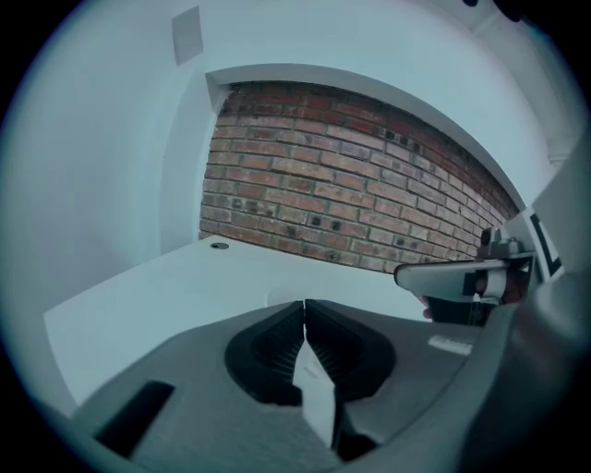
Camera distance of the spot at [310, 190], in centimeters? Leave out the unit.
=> 49
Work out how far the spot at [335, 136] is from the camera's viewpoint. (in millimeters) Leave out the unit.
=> 441
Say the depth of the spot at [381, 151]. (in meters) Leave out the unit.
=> 0.44
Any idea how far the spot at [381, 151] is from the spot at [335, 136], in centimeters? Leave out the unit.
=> 19
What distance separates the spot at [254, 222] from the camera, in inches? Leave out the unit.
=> 21
